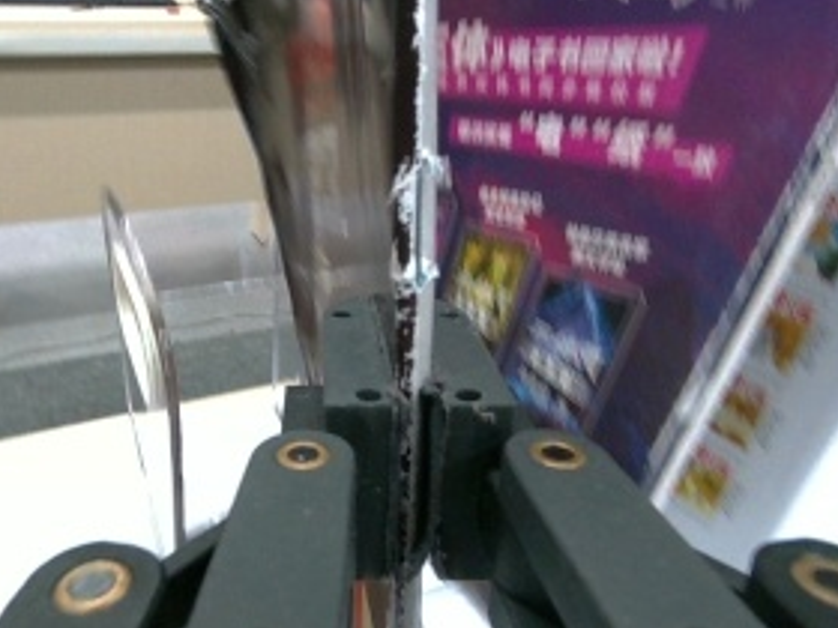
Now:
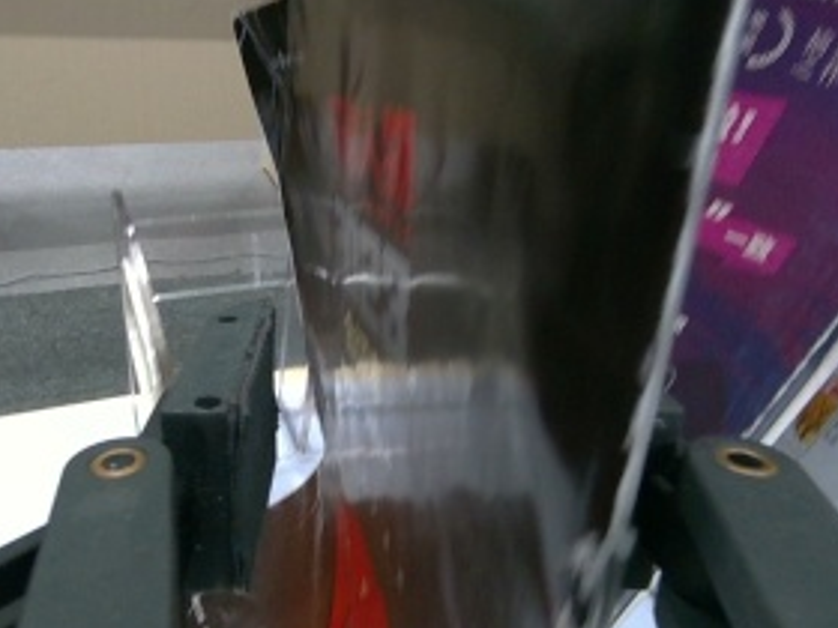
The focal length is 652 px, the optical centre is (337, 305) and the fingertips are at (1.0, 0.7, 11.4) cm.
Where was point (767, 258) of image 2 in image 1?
[712, 171]
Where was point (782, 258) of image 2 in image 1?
[724, 167]
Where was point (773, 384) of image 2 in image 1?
[732, 278]
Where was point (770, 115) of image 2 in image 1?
[696, 42]
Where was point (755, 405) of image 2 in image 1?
[719, 300]
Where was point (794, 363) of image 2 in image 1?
[746, 255]
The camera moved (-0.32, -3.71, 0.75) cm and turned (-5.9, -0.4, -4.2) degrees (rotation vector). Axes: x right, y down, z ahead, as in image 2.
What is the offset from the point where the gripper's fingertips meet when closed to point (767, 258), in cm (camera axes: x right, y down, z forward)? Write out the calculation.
Same point in image 1: (712, 171)
Lens distortion: small
Without the rotation = (712, 171) rotated by (5.9, 0.4, 4.2) degrees = (739, 128)
Shift in y = 128 - 258 = -130 px
Pixels from centre = 128 - 305 = -177 px
Depth = (focal length × move down - pixels from centre × move ahead) / shift = (652 × (-3.71) - (-177) × 0.75) / (-130) = (-2418.92 - (-132.75)) / (-130) = -2286.17 / (-130) = 17.6 cm
Right of the camera ≈ 11.8 cm
Down from the camera ≈ -1.3 cm
From the fingertips = (right, down, depth) - fingertips = (11.8, -1.3, 17.6) - (1.0, 0.7, 11.4) = (10.8, -2.0, 6.2) cm
Is that point where the fingertips would close? no
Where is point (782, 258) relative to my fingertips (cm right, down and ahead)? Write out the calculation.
Same point in image 1: (724, 167)
Lens distortion: small
Without the rotation = (724, 167) rotated by (5.9, 0.4, 4.2) degrees = (752, 125)
Shift in y = 125 - 258 = -133 px
Pixels from centre = 125 - 305 = -180 px
Depth = (focal length × move down - pixels from centre × move ahead) / shift = (652 × (-3.71) - (-180) × 0.75) / (-133) = (-2418.92 - (-135)) / (-133) = -2283.92 / (-133) = 17.2 cm
Right of the camera = (x - centre x) × depth / focal length = (782 - 337) × 17.2 / 652 = 11.7 cm
Down from the camera = (y - centre y) × depth / focal length = (258 - 305) × 17.2 / 652 = -1.2 cm
From the fingertips = (right, down, depth) - fingertips = (11.7, -1.2, 17.2) - (1.0, 0.7, 11.4) = (10.7, -1.9, 5.8) cm
Is that point where the fingertips would close? no
